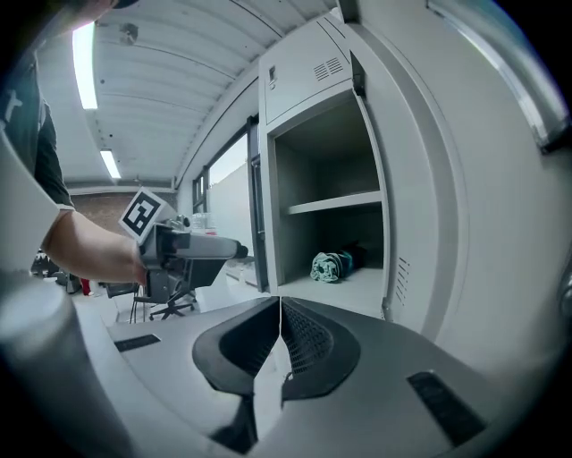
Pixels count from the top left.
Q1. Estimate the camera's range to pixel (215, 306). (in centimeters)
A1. 114.4 cm.

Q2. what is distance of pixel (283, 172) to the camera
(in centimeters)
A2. 38.5 cm.

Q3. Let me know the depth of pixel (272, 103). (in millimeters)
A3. 312 mm.

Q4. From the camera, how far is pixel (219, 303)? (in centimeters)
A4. 117.9 cm.

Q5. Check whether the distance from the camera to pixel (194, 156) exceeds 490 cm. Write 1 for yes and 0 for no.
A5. 0

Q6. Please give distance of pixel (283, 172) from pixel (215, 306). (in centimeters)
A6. 137.9 cm.

